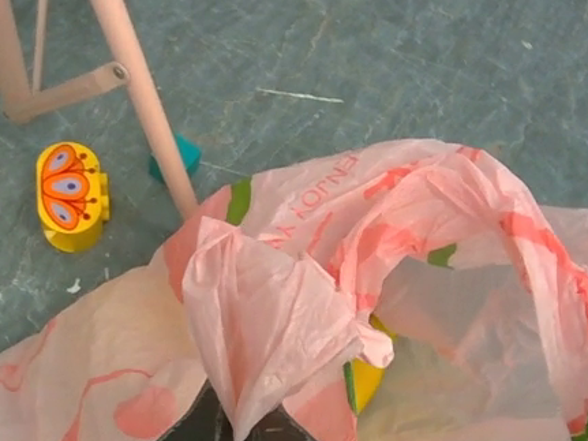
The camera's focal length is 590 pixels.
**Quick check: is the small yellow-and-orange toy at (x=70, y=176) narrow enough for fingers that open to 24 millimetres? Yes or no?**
No.

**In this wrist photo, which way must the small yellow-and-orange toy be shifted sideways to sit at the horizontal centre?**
Right.

